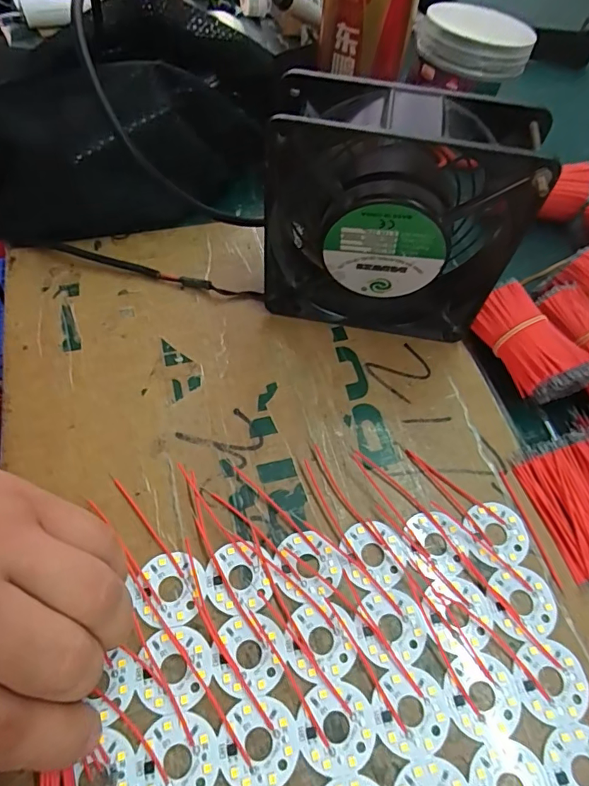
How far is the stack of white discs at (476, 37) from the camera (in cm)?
36.2
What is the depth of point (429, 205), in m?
0.227
